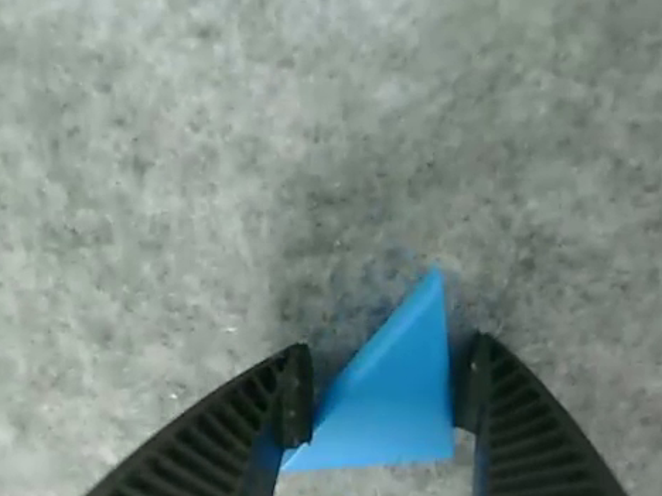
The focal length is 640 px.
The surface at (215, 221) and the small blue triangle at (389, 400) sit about 5 cm from each other.
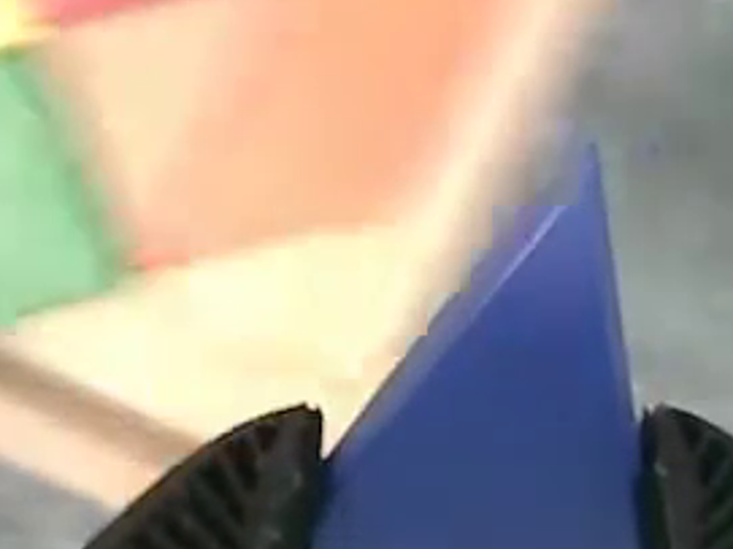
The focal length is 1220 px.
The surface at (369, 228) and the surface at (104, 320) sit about 4 cm from each other.
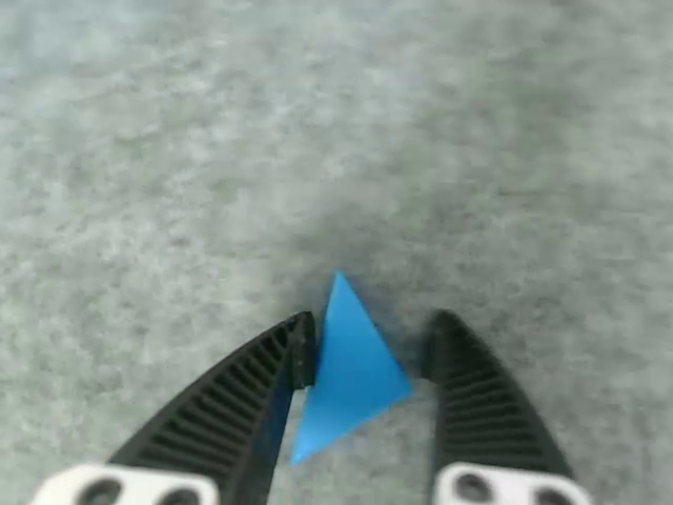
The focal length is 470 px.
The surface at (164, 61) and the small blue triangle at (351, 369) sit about 9 cm from each other.
